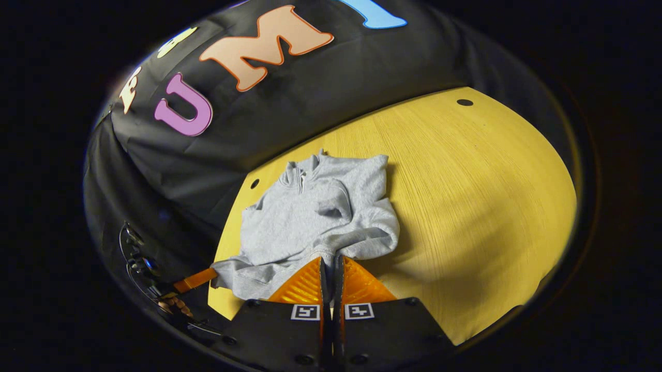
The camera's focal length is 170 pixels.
Estimate how far from the lens the spot at column 344, row 73 is.
Answer:
36.7cm
Check whether the distance from the camera to the spot at column 305, row 245 exceeds 20cm. Write 1 for yes and 0 for no.
Answer:
1
What depth does the camera see the spot at column 423, row 185 at?
Answer:
27.2cm
Please tell me the depth of the spot at column 415, row 178 as seen from the camera.
Answer:
29.3cm
